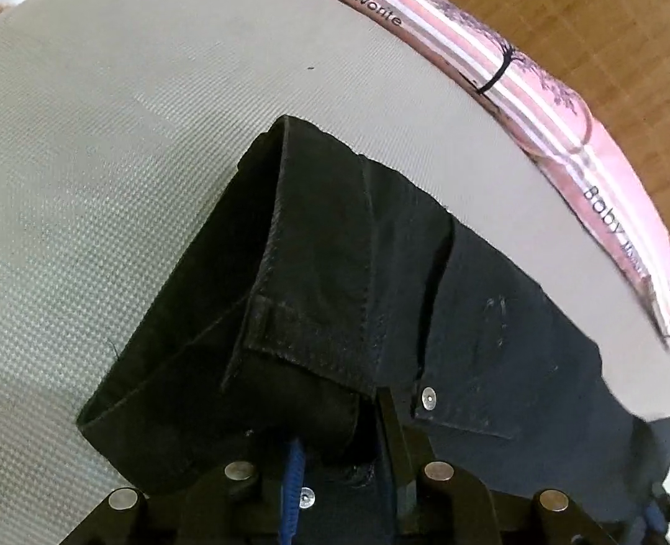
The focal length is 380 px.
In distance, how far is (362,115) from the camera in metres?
0.289

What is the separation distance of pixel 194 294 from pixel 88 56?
19.4cm

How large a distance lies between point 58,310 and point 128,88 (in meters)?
0.146

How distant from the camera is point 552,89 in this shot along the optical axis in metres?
0.385

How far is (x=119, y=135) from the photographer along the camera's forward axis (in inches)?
7.14

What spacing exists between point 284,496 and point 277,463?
0.010 metres

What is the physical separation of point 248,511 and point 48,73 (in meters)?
0.266

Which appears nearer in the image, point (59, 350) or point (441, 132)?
point (59, 350)

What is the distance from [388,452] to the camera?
0.270 feet

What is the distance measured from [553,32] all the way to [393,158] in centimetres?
43.5

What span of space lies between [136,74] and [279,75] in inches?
4.24

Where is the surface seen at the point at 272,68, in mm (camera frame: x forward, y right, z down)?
(263, -48, -157)

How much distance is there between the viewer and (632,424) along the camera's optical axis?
33.2cm

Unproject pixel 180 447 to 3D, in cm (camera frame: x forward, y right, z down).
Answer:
(12.4, -5.8, 6.5)

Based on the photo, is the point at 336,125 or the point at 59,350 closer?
the point at 59,350

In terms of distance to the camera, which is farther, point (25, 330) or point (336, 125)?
point (336, 125)

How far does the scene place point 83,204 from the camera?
158 millimetres

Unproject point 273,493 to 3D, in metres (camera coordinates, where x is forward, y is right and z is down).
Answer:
(0.071, -0.013, 0.046)

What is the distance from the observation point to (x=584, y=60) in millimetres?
442

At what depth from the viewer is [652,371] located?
462 millimetres

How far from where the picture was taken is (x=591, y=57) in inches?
17.00

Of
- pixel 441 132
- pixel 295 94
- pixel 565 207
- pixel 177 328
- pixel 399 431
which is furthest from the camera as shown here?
pixel 565 207

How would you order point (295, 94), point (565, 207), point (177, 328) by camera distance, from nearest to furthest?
1. point (177, 328)
2. point (295, 94)
3. point (565, 207)
